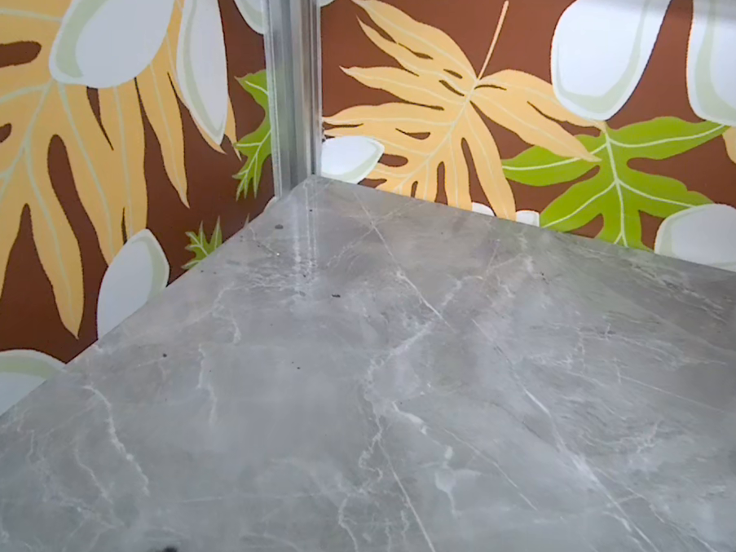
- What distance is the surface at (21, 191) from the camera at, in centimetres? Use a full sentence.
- From where the picture was taken, the surface at (21, 191) is about 33.3 centimetres away.
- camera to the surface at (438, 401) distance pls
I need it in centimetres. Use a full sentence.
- Along the camera's viewing axis, the surface at (438, 401) is 30.9 centimetres out.
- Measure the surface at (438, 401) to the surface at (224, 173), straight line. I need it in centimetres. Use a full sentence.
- The 3D distance between the surface at (438, 401) and the surface at (224, 173) comes to 29.0 centimetres.
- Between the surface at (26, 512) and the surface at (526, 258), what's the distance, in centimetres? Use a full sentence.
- The direct distance between the surface at (26, 512) and the surface at (526, 258) works out to 34.8 centimetres.
